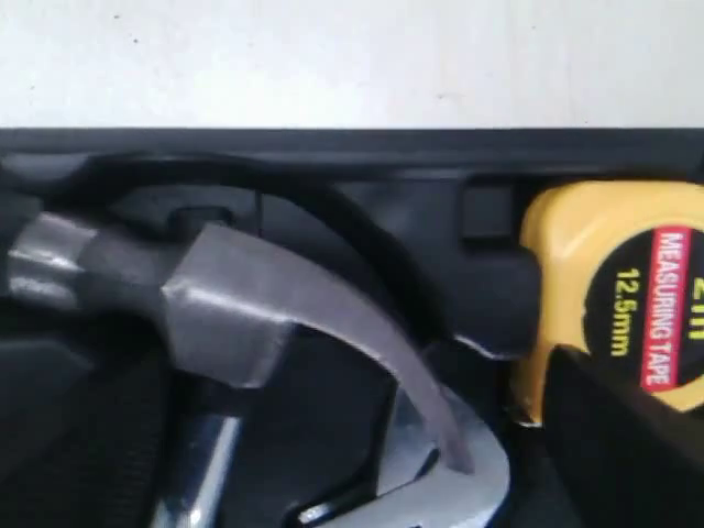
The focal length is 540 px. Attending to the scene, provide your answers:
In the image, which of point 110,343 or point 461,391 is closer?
point 110,343

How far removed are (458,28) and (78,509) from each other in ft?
0.412

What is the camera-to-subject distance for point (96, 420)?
0.088 m

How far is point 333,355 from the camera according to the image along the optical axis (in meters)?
0.125

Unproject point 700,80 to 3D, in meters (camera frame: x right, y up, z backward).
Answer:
(0.092, 0.043, -0.144)

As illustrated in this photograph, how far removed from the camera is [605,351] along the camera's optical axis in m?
0.126

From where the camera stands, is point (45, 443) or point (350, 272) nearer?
point (45, 443)

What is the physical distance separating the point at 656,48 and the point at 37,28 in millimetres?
149

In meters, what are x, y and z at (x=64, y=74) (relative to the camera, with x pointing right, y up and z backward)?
(-0.063, 0.037, -0.121)

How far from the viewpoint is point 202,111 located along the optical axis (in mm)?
126

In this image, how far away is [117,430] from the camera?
96 mm

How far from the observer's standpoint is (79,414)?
0.273ft

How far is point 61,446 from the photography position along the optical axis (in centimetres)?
7.8

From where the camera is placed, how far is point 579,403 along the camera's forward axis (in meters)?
0.108

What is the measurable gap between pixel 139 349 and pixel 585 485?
0.293 ft

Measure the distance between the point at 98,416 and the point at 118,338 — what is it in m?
0.017

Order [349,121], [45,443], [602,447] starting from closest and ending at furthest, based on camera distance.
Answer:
1. [45,443]
2. [602,447]
3. [349,121]

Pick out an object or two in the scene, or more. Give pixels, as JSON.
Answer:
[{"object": "tape measure", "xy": [617, 296]}]
